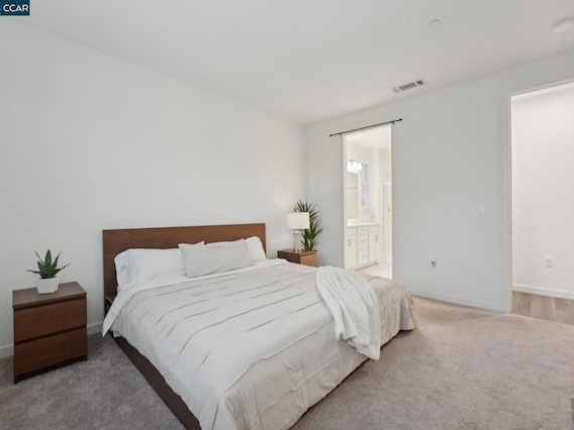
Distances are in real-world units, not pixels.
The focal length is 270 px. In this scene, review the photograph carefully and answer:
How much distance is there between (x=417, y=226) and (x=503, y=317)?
145cm

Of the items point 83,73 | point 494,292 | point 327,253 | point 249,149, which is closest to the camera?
point 83,73

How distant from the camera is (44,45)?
2552 mm

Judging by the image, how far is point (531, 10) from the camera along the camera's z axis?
88.2 inches

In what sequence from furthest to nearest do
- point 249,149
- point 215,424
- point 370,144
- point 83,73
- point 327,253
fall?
point 370,144 > point 327,253 > point 249,149 > point 83,73 > point 215,424

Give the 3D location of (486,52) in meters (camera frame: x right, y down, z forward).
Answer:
(2.15, -1.74, 2.86)

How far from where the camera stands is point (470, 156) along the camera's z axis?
3472 millimetres

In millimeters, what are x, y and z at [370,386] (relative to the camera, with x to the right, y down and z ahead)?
(591, 1212, 1897)

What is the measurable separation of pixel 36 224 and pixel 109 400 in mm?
1753

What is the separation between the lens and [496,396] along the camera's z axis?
1.77 metres

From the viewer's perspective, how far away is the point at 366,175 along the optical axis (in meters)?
7.02

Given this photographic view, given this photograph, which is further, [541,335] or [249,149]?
[249,149]

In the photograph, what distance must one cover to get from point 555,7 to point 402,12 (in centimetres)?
125

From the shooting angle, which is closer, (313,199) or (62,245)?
(62,245)

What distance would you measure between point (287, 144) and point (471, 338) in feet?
12.7

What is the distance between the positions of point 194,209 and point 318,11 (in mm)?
2608

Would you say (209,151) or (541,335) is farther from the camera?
(209,151)

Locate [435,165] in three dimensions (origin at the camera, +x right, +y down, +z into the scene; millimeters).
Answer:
(2093, -708, 3774)

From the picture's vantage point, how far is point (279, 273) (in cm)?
299

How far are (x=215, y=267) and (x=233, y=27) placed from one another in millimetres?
2380

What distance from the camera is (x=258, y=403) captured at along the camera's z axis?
1302 mm

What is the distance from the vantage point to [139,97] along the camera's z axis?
314 centimetres

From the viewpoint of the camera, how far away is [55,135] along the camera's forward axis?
2.60m
